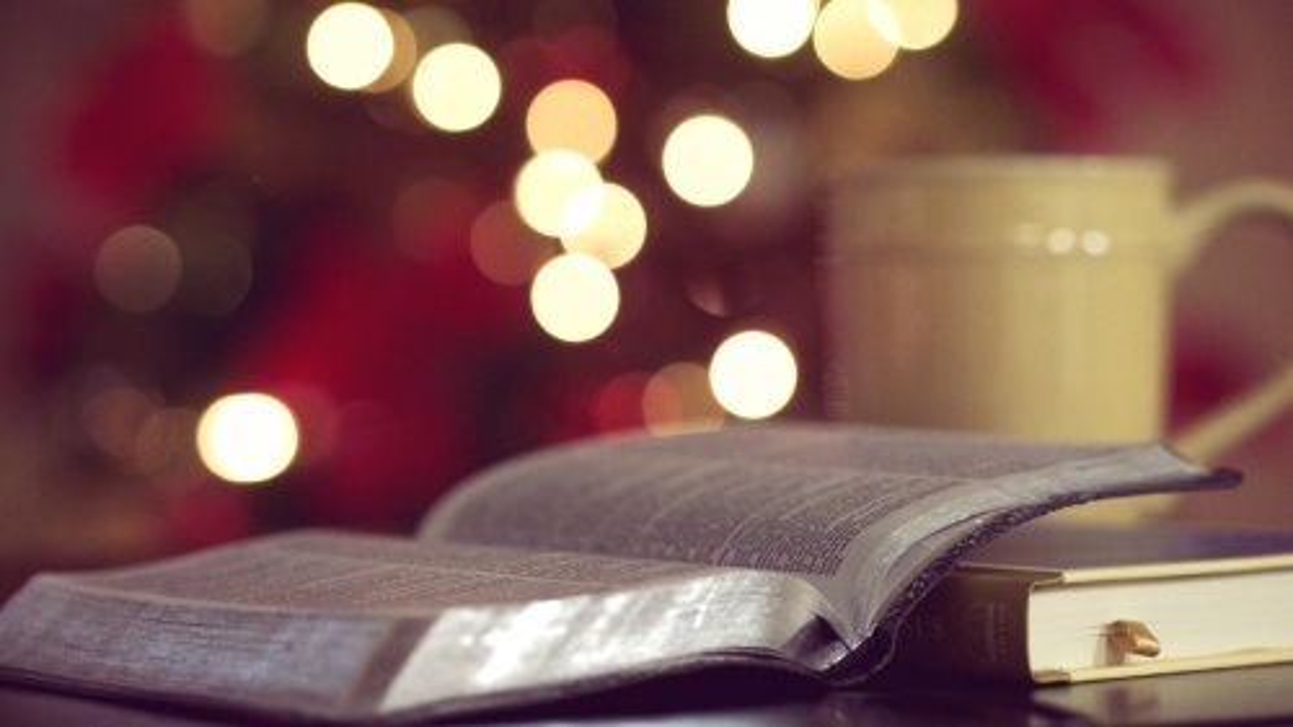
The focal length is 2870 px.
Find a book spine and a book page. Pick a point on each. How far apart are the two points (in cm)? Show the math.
Book spine: pixel (971, 627), depth ≈ 62.9 cm
Book page: pixel (787, 503), depth ≈ 66.1 cm
Offset across the image ≈ 4.6 cm
Depth offset = 66.1 - 62.9 = 3.2 cm
Distance = √(offset across the image² + depth offset²) = √(4.6² + 3.2²) = 5.6 cm
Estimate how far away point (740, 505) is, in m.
0.671
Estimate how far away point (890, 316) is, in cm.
86.4
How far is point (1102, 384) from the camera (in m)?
0.847
